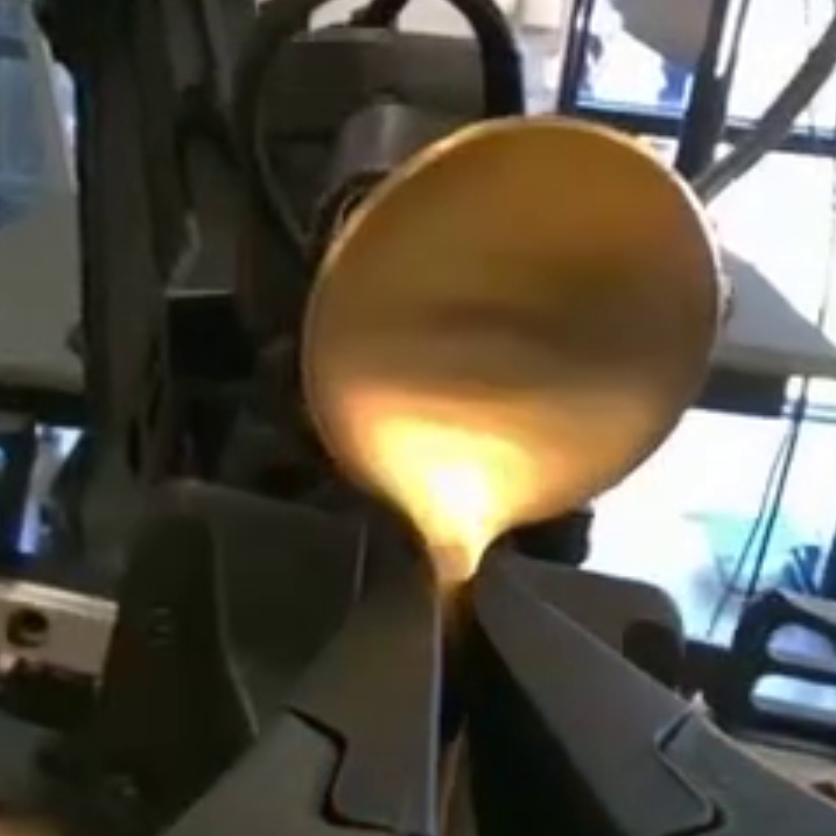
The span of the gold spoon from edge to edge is 41 mm.
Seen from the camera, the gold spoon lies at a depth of 105 mm.
